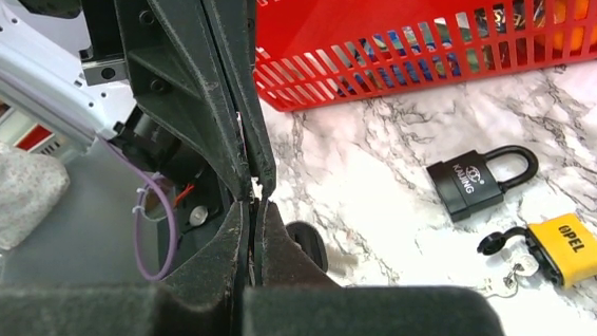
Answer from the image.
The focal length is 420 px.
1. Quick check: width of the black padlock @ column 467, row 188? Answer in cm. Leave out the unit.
5.1
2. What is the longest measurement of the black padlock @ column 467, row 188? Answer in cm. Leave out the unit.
8.9
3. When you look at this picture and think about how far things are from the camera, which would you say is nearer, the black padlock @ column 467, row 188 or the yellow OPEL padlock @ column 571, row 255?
yellow OPEL padlock
